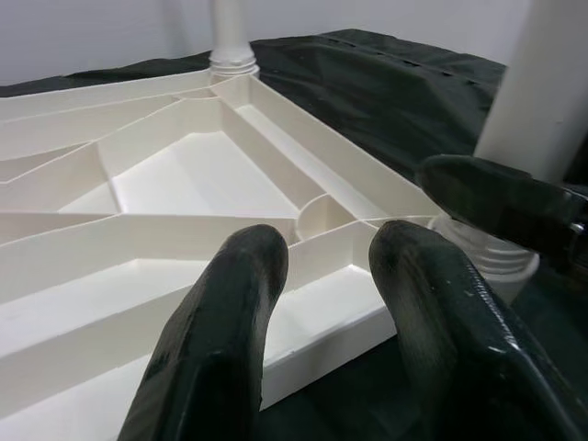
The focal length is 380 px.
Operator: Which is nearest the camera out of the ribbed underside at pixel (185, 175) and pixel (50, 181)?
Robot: pixel (50, 181)
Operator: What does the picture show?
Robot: A robot gripper's dark fingers are in front of a white ribbed plastic panel with round posts at its corners, on a dark sheet.
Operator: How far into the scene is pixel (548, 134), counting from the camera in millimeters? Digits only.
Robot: 134
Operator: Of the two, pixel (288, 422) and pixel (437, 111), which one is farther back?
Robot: pixel (437, 111)
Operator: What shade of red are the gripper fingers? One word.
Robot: Black
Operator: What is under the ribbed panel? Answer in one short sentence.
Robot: A dark sheet is under the panel.
